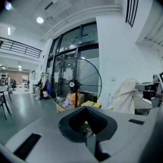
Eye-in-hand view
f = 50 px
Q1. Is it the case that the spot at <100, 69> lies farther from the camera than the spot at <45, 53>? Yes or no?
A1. no

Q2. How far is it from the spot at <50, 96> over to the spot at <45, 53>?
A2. 3.25 m

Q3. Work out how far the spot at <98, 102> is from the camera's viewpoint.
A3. 1.20 m

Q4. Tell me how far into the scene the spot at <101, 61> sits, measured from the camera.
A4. 1.18 m

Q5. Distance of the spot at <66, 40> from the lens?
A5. 2.58 m

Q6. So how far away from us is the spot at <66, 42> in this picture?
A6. 2.52 m

